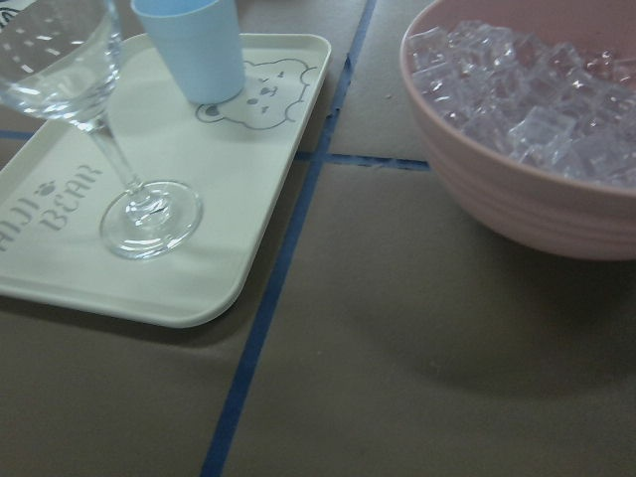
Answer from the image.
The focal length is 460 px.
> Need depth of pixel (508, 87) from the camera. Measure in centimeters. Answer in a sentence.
The z-distance from the camera to pixel (508, 87) is 26 cm.
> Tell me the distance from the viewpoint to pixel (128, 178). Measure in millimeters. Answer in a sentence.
The camera is separated from pixel (128, 178) by 313 mm.
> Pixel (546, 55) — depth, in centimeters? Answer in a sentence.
From where the picture was taken, pixel (546, 55) is about 28 cm away.
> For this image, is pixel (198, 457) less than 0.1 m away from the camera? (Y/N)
N
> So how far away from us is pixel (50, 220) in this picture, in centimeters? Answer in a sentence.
Seen from the camera, pixel (50, 220) lies at a depth of 33 cm.
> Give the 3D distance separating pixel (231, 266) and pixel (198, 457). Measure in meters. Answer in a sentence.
Measured in 3D, the distance from pixel (231, 266) to pixel (198, 457) is 0.11 m.
